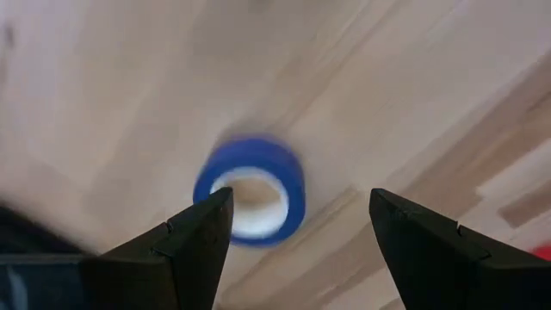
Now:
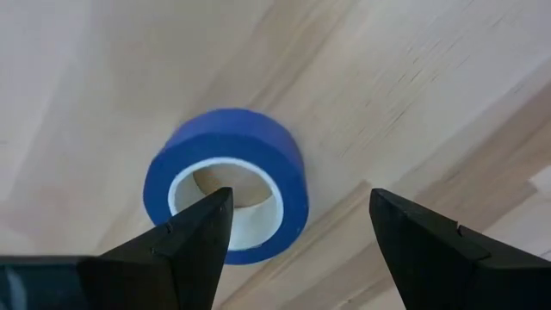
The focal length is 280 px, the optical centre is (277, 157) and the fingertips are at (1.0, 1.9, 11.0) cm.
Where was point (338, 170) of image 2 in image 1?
[331, 176]
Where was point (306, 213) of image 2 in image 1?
[304, 211]
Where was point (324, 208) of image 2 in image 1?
[319, 206]
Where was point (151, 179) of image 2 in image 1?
[197, 189]
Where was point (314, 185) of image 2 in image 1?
[310, 188]
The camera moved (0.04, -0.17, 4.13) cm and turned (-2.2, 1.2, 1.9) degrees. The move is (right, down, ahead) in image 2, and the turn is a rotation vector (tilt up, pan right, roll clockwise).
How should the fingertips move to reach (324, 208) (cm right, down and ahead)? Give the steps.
Match in image 1: (319, 206)
Lens distortion: small
Without the rotation = (319, 206) rotated by (2.2, -1.2, -1.9) degrees = (314, 194)
Disparity in y = 194 - 208 = -14 px
Pixels from centre = 194 - 157 = 37 px
Depth = (focal length * move down - pixels from centre * move ahead) / disparity = (280 * (-0.17) - 37 * 4.13) / (-14) = (-47.6 - 152.81) / (-14) = -200.41 / (-14) = 14.3 cm
Right of the camera = (x - centre x) * depth / focal length = (324 - 277) * 14.3 / 280 = 2.4 cm
Down from the camera = (y - centre y) * depth / focal length = (208 - 157) * 14.3 / 280 = 2.6 cm
From the fingertips = (right, down, depth) - fingertips = (2.4, 2.6, 14.3) - (1.0, 1.9, 11.0) = (1.4, 0.7, 3.3) cm
Between the fingers? no
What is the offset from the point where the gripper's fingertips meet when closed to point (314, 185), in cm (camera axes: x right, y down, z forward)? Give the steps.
Match in image 1: (310, 188)
Lens distortion: small
Without the rotation = (310, 188) rotated by (2.2, -1.2, -1.9) degrees = (305, 176)
Disparity in x = 305 - 314 = -9 px, too small to triangulate
Depth by eye: about 13.0 cm
Right of the camera = (x - centre x) * depth / focal length = (314 - 277) * 13.0 / 280 = 1.7 cm
Down from the camera = (y - centre y) * depth / focal length = (185 - 157) * 13.0 / 280 = 1.3 cm
From the fingertips = (right, down, depth) - fingertips = (1.7, 1.3, 13.0) - (1.0, 1.9, 11.0) = (0.7, -0.6, 2.0) cm
Between the fingers? no
